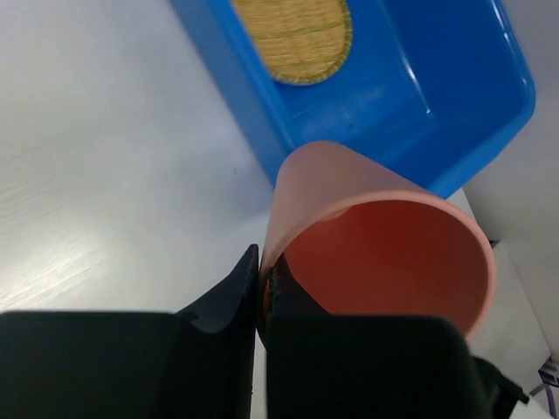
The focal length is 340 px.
| which farther point (278,77) or point (534,164) | Point (534,164). |
| depth to point (229,55) | 30.7 cm. |
| farther one between point (77,264) and point (429,61) | Point (429,61). |
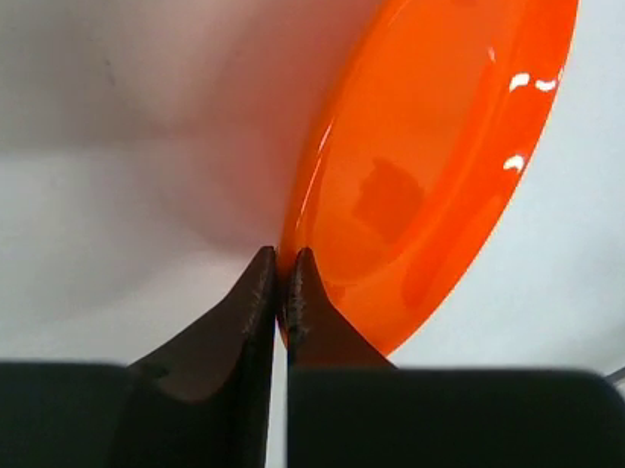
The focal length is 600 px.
| depth to point (224,125) | 16.9 cm. |
| farther one between point (101,342) and point (304,272) | Point (101,342). |
